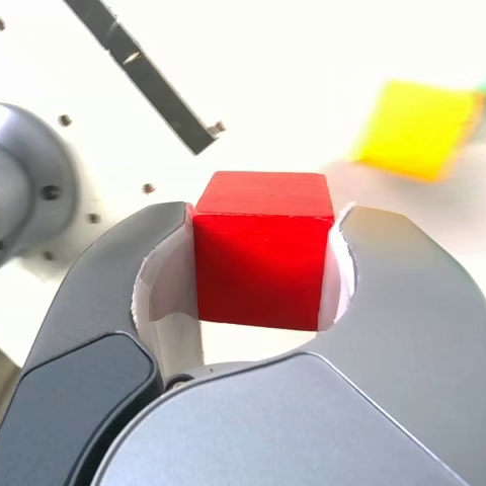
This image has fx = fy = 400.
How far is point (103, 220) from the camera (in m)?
0.288
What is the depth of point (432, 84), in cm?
20.0
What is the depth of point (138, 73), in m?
0.235
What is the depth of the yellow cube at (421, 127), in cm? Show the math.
Physical size ≈ 4.0 cm
Opposite edges: (374, 113), (463, 141)
Apparent size = √((463 - 374)² + (141 - 113)²) = 93 px
Distance from the camera = focal length · physical size / apparent size = 400 · 4.0 / 93 = 17.2 cm
